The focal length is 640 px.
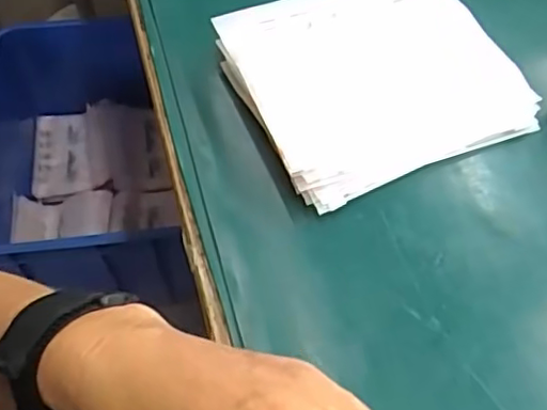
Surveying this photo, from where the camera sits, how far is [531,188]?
0.452 metres

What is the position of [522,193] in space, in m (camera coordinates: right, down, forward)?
(0.175, -0.009, 0.450)

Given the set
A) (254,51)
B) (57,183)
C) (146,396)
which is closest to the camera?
(146,396)

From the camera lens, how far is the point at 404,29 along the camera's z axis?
0.499 meters

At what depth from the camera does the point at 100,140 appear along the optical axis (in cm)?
132.7

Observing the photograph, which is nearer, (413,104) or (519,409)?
(519,409)

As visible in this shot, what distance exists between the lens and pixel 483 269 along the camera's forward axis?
0.416m

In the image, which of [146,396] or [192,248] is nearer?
[146,396]

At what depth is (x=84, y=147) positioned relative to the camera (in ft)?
4.339

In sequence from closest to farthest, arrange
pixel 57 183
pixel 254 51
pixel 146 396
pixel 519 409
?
1. pixel 146 396
2. pixel 519 409
3. pixel 254 51
4. pixel 57 183

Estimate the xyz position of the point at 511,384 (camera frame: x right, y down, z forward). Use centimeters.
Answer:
(13.6, 10.2, 37.8)

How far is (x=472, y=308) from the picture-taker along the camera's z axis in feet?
1.318

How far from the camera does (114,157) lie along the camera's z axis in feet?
4.306

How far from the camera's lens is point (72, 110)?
133.7 cm

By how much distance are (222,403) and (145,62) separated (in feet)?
1.092

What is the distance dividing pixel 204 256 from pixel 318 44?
0.608 ft

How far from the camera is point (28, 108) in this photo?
1318mm

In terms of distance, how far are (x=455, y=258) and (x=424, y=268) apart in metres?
0.023

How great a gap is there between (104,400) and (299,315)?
17.1 centimetres

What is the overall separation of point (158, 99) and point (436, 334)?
261 millimetres

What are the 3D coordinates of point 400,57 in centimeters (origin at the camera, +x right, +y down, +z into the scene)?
(9.8, -11.5, 48.9)

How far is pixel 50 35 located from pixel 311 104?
2.939 feet

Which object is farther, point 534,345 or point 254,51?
point 254,51
